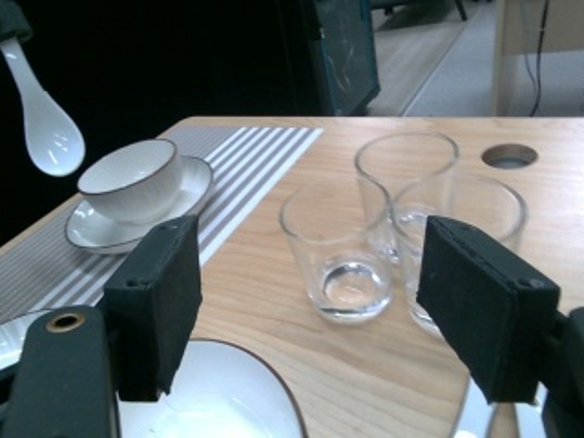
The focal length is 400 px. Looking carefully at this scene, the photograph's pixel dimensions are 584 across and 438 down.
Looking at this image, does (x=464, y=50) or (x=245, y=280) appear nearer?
(x=245, y=280)

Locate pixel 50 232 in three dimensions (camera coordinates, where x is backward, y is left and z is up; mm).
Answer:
(-507, 319, -18)

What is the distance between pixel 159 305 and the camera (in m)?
0.072

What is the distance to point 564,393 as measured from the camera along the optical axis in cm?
6.6

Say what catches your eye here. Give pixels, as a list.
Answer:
- white cup (132, 181)

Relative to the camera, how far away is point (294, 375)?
10.50 inches

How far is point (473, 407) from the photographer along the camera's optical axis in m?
0.212

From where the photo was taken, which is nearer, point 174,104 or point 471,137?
point 471,137

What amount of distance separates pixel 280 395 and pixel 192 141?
53.9 cm

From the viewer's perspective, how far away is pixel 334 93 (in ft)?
5.786

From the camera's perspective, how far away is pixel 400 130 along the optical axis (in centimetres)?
50.2

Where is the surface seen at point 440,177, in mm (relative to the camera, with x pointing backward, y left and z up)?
(-263, -97, 27)

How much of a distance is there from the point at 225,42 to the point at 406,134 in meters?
1.368

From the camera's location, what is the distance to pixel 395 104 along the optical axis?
2.103 metres

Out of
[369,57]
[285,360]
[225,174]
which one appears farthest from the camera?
[369,57]

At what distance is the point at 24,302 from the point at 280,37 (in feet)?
4.132

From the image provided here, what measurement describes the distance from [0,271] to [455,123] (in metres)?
0.577

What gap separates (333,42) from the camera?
1695mm
